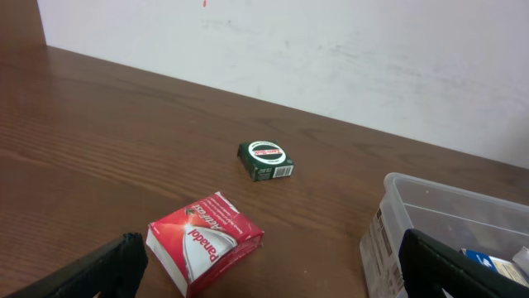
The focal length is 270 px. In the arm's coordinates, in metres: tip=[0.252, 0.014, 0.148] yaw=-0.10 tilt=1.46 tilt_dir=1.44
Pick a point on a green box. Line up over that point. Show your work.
Green box: at (267, 161)
Going straight down, the gripper lands: below the picture
Offset right in the picture: about 0.034 m
Offset up in the picture: about 0.246 m
Picture right, in the arm's axes = (cos(yaw), sin(yaw)) = (cos(-0.10), sin(-0.10)) = (0.995, -0.100)
Picture up, in the arm's axes = (-sin(yaw), cos(yaw)) = (0.100, 0.995)
Move = offset right * picture right + offset up * picture up = 0.034 * (0.995, -0.100) + 0.246 * (0.100, 0.995) = (0.058, 0.241) m
Goal = tip + move = (0.252, 0.014) + (0.058, 0.241) = (0.310, 0.255) m
Length of the move = sqrt(0.058^2 + 0.241^2) = 0.248 m
Already lined up (within 0.02 m)? 0.248 >= 0.02, so no
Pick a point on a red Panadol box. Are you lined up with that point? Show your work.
Red Panadol box: at (204, 236)
Going straight down, the gripper lands: below the picture
Offset right in the picture: about -0.026 m
Offset up in the picture: about 0.099 m
Picture right, in the arm's axes = (cos(yaw), sin(yaw)) = (cos(-0.10), sin(-0.10)) = (0.995, -0.100)
Picture up, in the arm's axes = (-sin(yaw), cos(yaw)) = (0.100, 0.995)
Move = offset right * picture right + offset up * picture up = -0.026 * (0.995, -0.100) + 0.099 * (0.100, 0.995) = (-0.016, 0.101) m
Goal = tip + move = (0.252, 0.014) + (-0.016, 0.101) = (0.236, 0.115) m
Length of the move = sqrt((-0.016)^2 + 0.101^2) = 0.102 m
Lined up (within 0.02 m)? 0.102 >= 0.02, so no
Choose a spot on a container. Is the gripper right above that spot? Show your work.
Container: at (478, 223)
Going straight down, the gripper lands: below the picture
Offset right in the picture: about 0.266 m
Offset up in the picture: about 0.145 m
Picture right, in the arm's axes = (cos(yaw), sin(yaw)) = (cos(-0.10), sin(-0.10)) = (0.995, -0.100)
Picture up, in the arm's axes = (-sin(yaw), cos(yaw)) = (0.100, 0.995)
Move = offset right * picture right + offset up * picture up = 0.266 * (0.995, -0.100) + 0.145 * (0.100, 0.995) = (0.279, 0.118) m
Goal = tip + move = (0.252, 0.014) + (0.279, 0.118) = (0.531, 0.132) m
Length of the move = sqrt(0.279^2 + 0.118^2) = 0.303 m
Lined up (within 0.02 m)? 0.303 >= 0.02, so no
